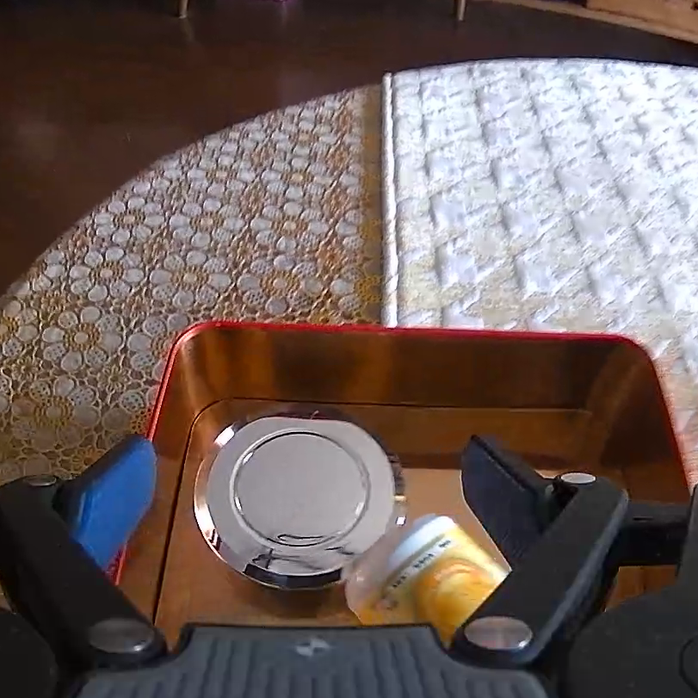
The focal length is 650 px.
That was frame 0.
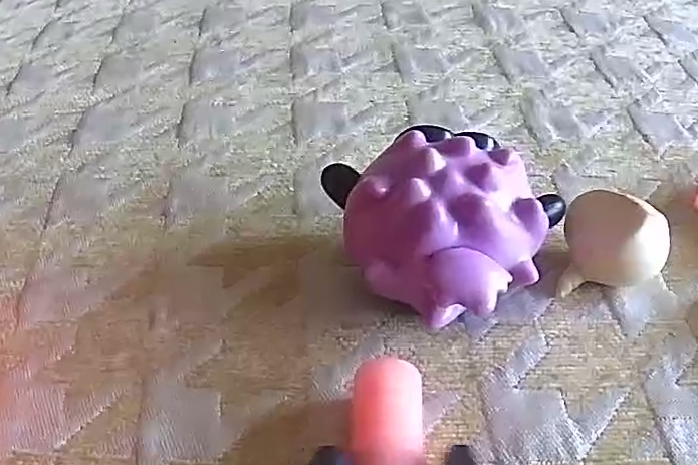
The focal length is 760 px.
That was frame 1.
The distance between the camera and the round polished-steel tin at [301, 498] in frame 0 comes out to 22.0 cm.
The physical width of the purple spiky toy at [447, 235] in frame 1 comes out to 4.9 cm.
